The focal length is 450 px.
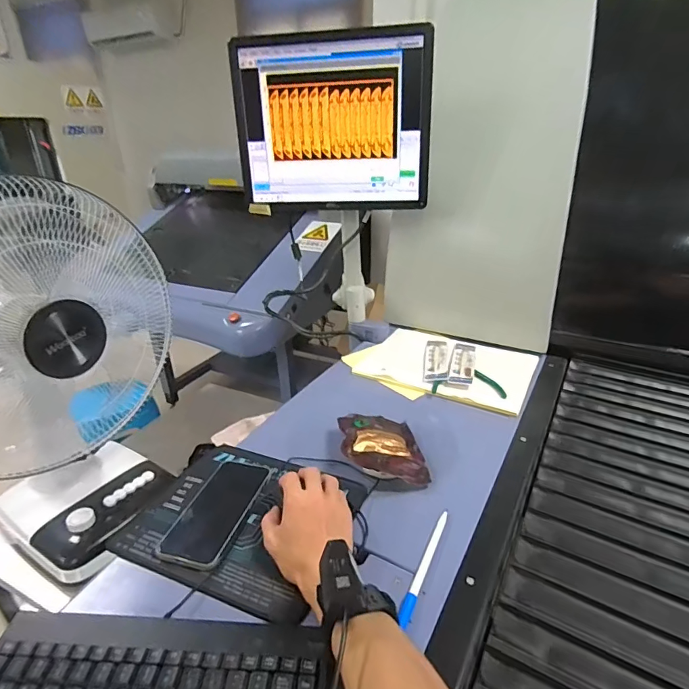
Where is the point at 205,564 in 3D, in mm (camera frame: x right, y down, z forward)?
(-150, 239, 484)

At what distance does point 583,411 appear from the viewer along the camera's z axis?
74.9 centimetres

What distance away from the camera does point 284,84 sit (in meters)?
0.819

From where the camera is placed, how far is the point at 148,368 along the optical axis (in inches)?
34.71

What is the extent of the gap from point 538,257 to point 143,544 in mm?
832

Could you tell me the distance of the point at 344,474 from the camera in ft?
2.020

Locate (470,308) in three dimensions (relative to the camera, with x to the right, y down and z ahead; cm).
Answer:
(28.0, -8.0, 99.3)

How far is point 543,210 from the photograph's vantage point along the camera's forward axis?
0.868 metres

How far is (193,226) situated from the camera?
1.961m

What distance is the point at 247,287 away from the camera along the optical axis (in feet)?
5.256

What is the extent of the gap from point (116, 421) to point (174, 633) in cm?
55.8

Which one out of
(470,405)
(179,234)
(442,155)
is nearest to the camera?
(470,405)

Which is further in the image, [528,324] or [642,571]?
[528,324]

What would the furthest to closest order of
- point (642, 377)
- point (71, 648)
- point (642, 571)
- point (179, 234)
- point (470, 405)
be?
point (179, 234) → point (642, 377) → point (470, 405) → point (642, 571) → point (71, 648)

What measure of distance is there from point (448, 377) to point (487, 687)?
486 mm

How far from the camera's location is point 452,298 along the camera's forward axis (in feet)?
3.299

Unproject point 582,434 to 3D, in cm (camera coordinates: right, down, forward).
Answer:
(37.1, 14.0, 69.5)

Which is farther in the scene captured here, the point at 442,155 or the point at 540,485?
the point at 442,155

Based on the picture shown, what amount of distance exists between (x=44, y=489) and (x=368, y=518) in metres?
0.715

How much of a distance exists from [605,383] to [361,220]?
0.572 meters

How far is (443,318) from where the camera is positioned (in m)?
1.020

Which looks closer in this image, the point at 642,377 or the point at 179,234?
the point at 642,377

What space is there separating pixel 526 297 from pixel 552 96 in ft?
1.270
